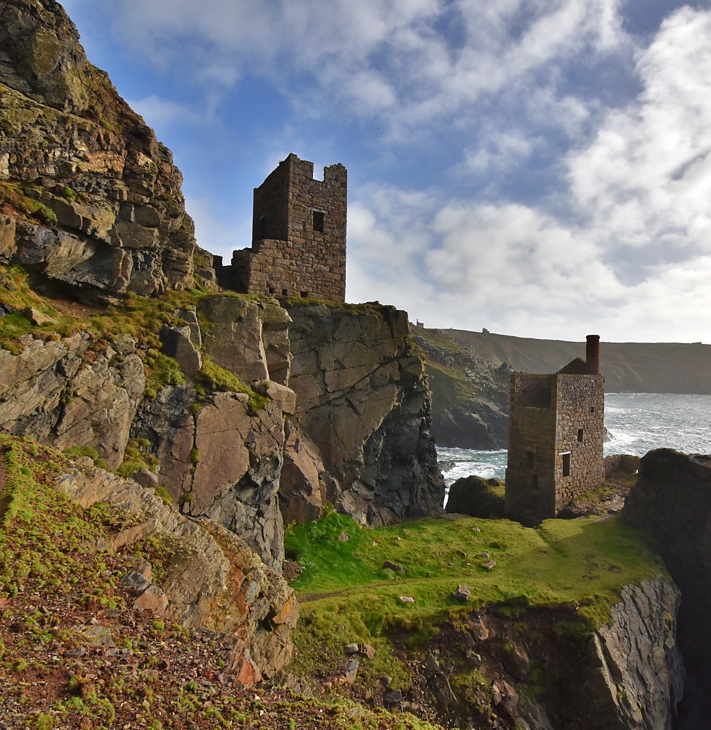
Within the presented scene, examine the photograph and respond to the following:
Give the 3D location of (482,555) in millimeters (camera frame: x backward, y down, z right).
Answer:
(-16859, 7608, 5067)

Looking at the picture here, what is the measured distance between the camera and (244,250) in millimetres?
21438

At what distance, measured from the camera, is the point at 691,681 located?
16.8 m

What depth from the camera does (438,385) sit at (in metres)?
76.7

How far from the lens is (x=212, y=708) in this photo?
4895 mm

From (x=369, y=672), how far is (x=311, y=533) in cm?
655

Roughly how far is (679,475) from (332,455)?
16.5 meters

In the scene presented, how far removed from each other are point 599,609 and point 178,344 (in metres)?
15.9

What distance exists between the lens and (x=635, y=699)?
1237 cm

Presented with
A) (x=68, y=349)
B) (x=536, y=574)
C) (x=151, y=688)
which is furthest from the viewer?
(x=536, y=574)

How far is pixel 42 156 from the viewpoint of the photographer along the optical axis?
1238 cm

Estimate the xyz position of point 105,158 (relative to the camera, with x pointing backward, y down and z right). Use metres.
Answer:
(-14.03, -6.89, -8.31)

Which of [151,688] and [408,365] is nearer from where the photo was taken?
[151,688]

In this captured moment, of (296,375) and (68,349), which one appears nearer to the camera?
(68,349)

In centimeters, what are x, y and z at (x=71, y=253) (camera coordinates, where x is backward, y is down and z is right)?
(-1205, -317, -812)

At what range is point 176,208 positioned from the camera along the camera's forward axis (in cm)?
1534

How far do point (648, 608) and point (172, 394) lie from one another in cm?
1781

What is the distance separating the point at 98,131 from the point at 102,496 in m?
12.5

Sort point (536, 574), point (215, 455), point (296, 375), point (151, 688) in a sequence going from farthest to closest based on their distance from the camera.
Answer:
point (296, 375) → point (536, 574) → point (215, 455) → point (151, 688)

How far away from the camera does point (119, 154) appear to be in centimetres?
1456

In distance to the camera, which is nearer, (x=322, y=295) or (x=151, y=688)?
(x=151, y=688)

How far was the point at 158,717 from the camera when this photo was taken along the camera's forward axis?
4.51m

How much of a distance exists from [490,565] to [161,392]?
43.7 ft
